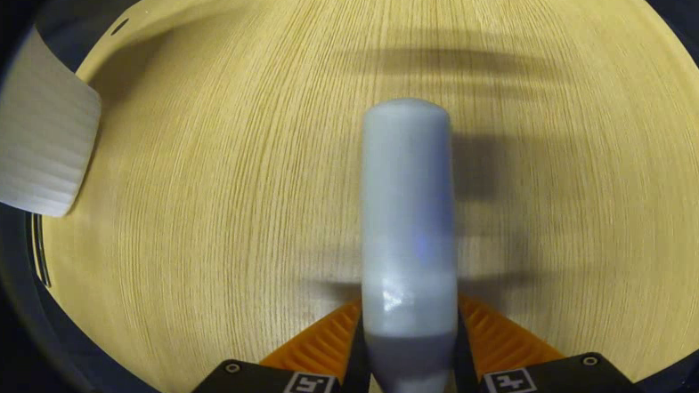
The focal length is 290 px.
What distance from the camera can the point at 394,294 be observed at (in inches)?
4.10

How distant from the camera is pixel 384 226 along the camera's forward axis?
0.109 m

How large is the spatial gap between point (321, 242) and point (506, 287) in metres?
0.113

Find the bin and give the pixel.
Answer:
[41,134]

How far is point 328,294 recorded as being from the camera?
0.522 feet

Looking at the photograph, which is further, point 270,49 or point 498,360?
point 270,49

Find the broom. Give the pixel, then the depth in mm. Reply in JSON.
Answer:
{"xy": [409, 214], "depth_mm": 106}

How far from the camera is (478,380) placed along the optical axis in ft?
0.213

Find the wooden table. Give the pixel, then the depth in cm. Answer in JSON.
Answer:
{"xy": [589, 171], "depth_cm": 13.6}

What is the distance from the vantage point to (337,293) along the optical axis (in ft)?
0.520

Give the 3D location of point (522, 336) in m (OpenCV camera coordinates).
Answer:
(0.064, 0.065, 0.084)

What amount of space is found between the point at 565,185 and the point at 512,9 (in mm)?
192

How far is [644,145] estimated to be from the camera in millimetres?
125

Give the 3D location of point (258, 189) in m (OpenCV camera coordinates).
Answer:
(-0.060, -0.004, 0.180)

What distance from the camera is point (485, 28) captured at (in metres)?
0.172

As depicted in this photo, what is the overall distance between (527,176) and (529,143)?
25mm

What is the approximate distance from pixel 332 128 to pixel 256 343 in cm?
17.2

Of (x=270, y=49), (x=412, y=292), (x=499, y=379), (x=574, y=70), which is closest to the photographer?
(x=499, y=379)

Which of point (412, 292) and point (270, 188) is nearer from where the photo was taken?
point (412, 292)

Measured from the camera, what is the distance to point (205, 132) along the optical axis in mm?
203
